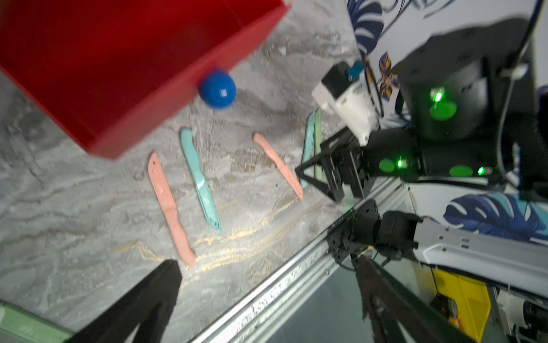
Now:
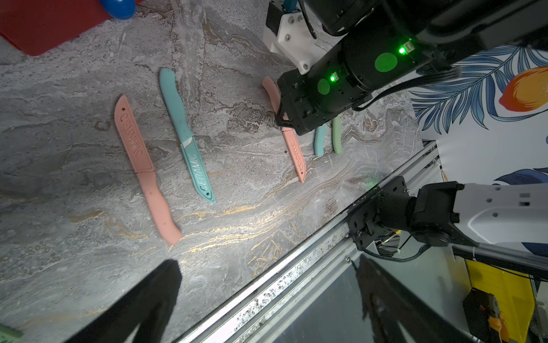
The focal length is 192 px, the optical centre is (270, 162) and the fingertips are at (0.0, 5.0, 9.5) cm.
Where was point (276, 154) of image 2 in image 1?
[268, 188]
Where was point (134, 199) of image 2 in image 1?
[161, 231]
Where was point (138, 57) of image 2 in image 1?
[165, 121]
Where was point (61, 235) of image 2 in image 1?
[109, 262]
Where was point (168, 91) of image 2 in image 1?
[187, 146]
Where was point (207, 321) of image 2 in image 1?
[214, 325]
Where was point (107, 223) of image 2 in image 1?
[141, 250]
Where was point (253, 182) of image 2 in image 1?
[251, 212]
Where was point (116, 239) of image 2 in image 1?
[147, 263]
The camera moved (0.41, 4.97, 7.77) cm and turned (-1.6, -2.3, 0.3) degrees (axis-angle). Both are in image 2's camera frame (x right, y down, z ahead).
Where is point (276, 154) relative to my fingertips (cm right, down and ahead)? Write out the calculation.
Match in image 1: (268, 188)
Lens distortion: small, but non-square pixels can throw off triangulation
Depth ≈ 30.7 cm
Right of the camera = (x - centre x) × depth / focal length = (276 - 270) × 30.7 / 192 = 1.0 cm
Down from the camera = (y - centre y) × depth / focal length = (154 - 162) × 30.7 / 192 = -1.3 cm
Offset = (right, down, depth) - fingertips = (1.0, -1.3, 30.7) - (0.0, 5.0, 9.5) = (1.0, -6.3, 21.2) cm
Between the fingers? no
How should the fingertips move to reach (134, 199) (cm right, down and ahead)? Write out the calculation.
Match in image 1: (161, 231)
Lens distortion: small
Without the rotation = (161, 231) rotated by (1.6, 2.3, -0.3) degrees = (172, 224)
Parallax in x = 172 - 134 = 38 px
Pixels from centre = 172 - 270 = -98 px
Depth = (focal length × move right - pixels from centre × move ahead) / parallax = (192 × 0.41 - (-98) × 7.77) / 38 = (78.72 - (-761.46)) / 38 = 840.18 / 38 = 22.1 cm
Right of the camera ≈ -15.6 cm
Down from the camera ≈ 4.0 cm
Offset = (right, down, depth) - fingertips = (-15.6, 4.0, 22.1) - (0.0, 5.0, 9.5) = (-15.6, -1.0, 12.6) cm
Between the fingers? no
